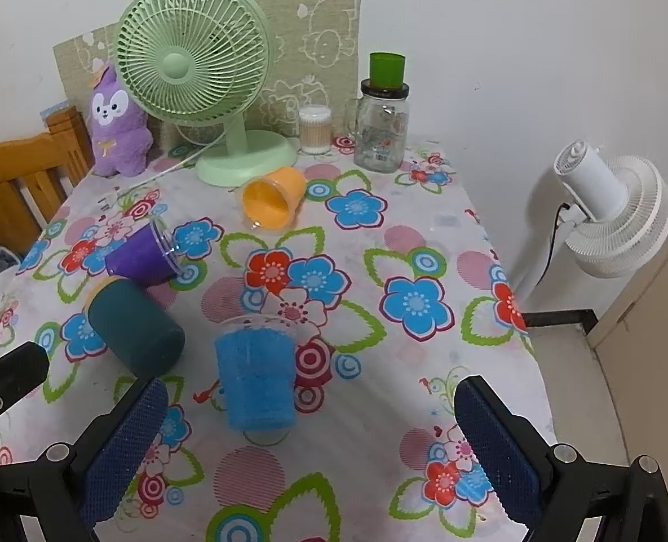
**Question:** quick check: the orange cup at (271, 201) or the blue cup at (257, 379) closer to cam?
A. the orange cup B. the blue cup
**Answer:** B. the blue cup

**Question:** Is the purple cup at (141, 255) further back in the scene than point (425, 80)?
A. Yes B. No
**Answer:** B. No

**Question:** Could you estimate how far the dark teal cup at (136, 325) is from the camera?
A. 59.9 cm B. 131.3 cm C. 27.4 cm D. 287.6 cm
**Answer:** C. 27.4 cm

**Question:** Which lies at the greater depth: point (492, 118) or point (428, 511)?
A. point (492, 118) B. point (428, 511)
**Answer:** A. point (492, 118)

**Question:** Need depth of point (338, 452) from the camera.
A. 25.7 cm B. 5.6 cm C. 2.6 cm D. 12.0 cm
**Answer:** A. 25.7 cm

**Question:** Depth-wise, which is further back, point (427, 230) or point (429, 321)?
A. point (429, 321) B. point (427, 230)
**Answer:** B. point (427, 230)

